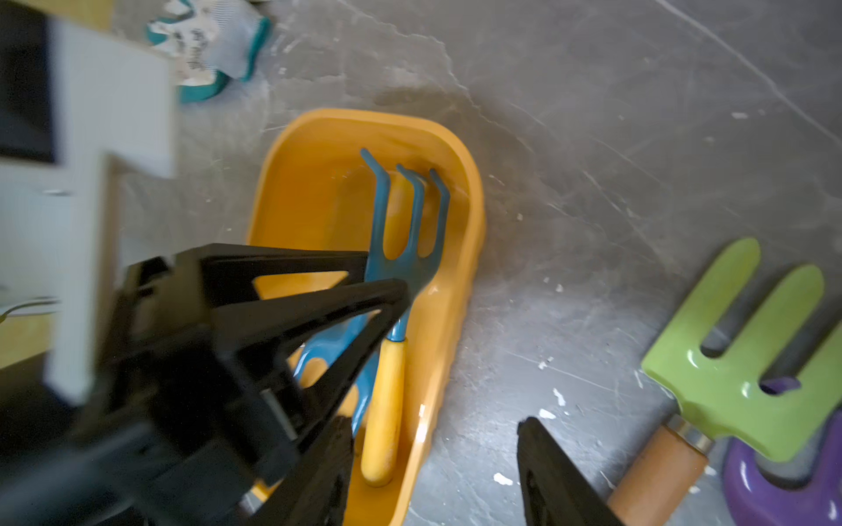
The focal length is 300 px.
Gripper fingertips to the storage box seen at [474, 205], straight line: at most 70 millimeters? True or false?

false

With a reach of 71 millimeters from the fingertips, would the gripper be unable to touch the blue metal rake seen at [412, 237] without moving the arm? True or false?

true

